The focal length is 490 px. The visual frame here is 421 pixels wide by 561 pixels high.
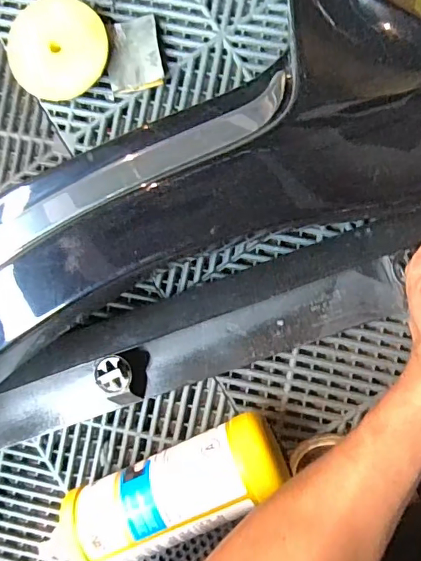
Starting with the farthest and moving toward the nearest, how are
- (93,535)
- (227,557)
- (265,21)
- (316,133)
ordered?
(265,21), (93,535), (316,133), (227,557)

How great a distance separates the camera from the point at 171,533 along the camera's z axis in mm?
435

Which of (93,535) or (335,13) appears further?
(93,535)

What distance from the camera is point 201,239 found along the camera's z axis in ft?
1.222

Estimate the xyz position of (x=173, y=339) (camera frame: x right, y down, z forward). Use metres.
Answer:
(-0.038, 0.060, 0.503)

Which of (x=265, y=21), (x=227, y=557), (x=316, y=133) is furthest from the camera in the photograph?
(x=265, y=21)

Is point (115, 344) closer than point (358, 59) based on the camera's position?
No

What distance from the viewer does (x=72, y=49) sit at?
0.491 m

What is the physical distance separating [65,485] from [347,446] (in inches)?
13.50

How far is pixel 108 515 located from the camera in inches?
17.50

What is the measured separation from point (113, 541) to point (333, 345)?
0.906 ft

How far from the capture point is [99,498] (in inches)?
17.89

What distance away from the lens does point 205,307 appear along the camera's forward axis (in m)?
0.473

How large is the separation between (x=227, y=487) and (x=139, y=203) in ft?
0.842

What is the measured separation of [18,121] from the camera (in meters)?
0.522

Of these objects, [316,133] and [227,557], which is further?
[316,133]

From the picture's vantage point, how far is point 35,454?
0.528 m

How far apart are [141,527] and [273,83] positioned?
394 mm

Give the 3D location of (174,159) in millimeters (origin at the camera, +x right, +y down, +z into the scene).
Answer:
(-28, -95, 380)

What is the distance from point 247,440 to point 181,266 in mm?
184

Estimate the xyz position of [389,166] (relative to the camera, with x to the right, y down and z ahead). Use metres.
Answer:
(0.135, -0.086, 0.362)

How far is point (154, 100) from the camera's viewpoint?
1.670 ft

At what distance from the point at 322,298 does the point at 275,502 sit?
0.233m
